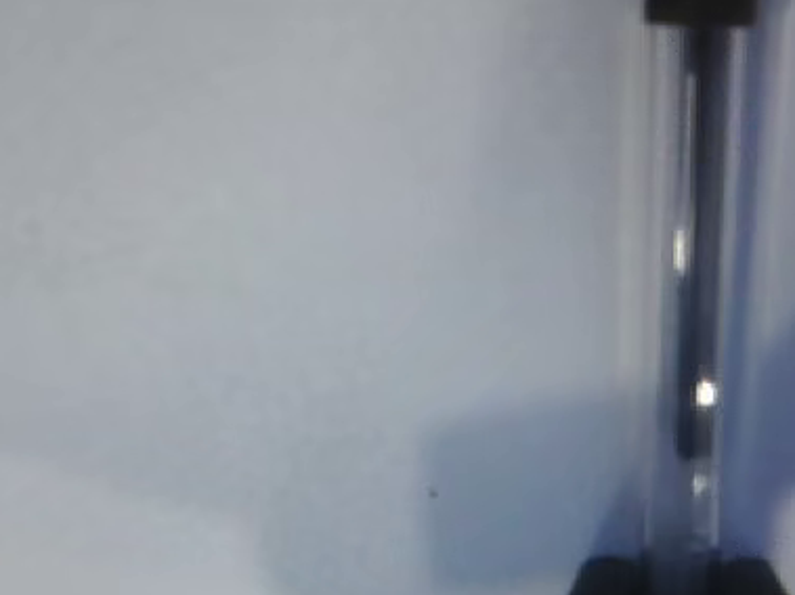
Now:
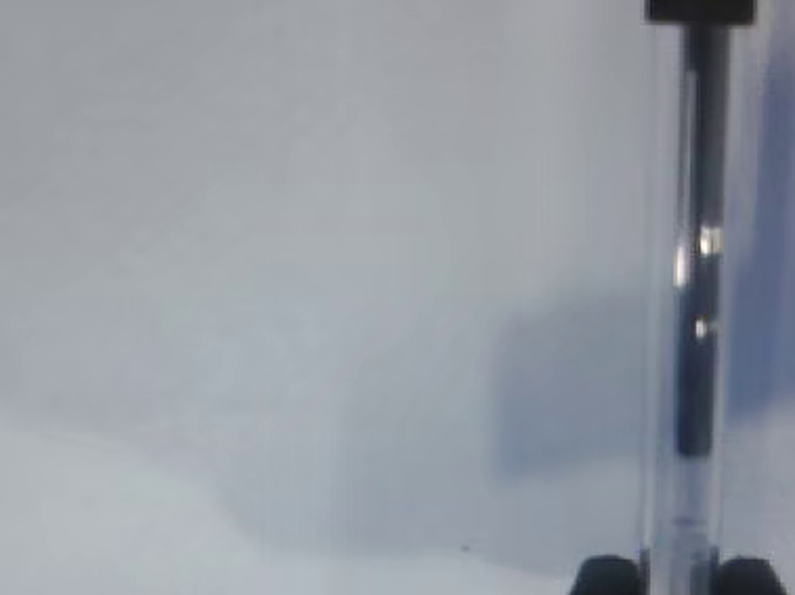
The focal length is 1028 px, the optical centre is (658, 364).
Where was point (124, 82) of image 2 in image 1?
out of view
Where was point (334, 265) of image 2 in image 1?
[346, 119]
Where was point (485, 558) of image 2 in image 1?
[479, 505]
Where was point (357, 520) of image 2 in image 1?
[331, 438]
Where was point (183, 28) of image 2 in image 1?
out of view
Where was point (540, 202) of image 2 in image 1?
[617, 80]
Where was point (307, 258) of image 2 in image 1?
[312, 106]
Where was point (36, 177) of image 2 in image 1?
out of view
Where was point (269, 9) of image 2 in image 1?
out of view
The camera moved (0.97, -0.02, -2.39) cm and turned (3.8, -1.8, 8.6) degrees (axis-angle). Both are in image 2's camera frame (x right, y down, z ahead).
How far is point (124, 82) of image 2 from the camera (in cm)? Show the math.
Same point in image 1: out of view, so can't triangulate
Depth by eye: about 11.8 cm
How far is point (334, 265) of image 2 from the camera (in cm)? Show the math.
Same point in image 1: (346, 119)
Lens distortion: small
With the camera's turn undone = (346, 119) rotated by (-3.8, 1.8, -8.6) degrees = (357, 237)
Parallax in y = 237 - 265 = -28 px
Pixels from centre = 237 - 364 = -127 px
Depth = (focal length * move down - pixels from centre * move ahead) / parallax = (1028 * (-0.02) - (-127) * (-2.39)) / (-28) = (-20.56 - 303.53) / (-28) = -324.09 / (-28) = 11.6 cm
